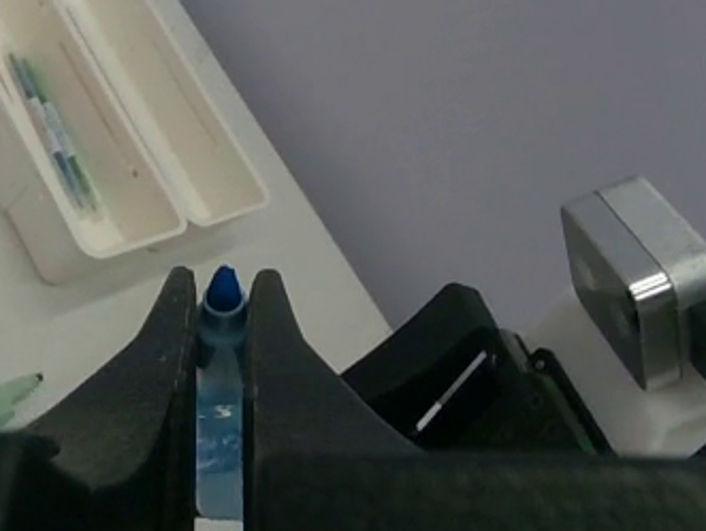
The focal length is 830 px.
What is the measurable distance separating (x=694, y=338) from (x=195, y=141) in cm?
52.6

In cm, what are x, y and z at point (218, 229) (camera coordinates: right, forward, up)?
(-10.4, 63.5, 2.8)

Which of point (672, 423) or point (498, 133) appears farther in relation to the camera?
point (498, 133)

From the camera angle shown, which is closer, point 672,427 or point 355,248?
point 672,427

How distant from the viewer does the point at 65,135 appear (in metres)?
0.603

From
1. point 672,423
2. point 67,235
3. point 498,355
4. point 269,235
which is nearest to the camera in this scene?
point 672,423

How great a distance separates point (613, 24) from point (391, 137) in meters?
0.222

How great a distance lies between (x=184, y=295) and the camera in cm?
13.4

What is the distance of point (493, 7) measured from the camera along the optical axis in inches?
28.15

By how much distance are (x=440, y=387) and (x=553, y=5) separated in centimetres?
51.7

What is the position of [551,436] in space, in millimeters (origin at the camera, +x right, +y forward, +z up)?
(54, 238, -46)

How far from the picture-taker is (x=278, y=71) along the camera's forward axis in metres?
0.835

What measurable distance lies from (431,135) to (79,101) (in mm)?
327

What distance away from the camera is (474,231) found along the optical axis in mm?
781

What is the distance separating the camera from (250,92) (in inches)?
33.71

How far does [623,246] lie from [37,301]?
42.2 centimetres

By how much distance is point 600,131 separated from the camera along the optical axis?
0.702m

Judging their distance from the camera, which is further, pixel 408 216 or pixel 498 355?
pixel 408 216

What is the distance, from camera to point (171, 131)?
2.254 ft

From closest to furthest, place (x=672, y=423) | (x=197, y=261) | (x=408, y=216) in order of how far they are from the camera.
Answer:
(x=672, y=423) < (x=197, y=261) < (x=408, y=216)

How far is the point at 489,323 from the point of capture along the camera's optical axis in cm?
25.7

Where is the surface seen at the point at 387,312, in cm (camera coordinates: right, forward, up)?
(3.2, 84.8, -4.6)

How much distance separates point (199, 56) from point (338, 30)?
0.138 m
